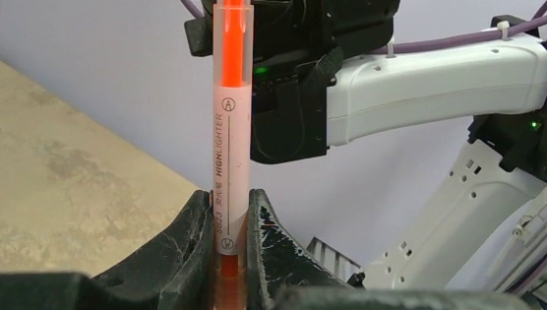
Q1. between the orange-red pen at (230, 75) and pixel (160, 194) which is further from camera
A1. pixel (160, 194)

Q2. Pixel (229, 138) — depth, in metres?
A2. 0.106 metres

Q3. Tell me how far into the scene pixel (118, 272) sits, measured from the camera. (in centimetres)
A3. 7.8 centimetres

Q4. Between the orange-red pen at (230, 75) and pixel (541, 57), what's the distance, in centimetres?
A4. 29.8 centimetres

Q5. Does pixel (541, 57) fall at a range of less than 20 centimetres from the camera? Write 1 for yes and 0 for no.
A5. 0

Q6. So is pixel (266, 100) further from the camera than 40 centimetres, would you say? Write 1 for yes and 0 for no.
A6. 0

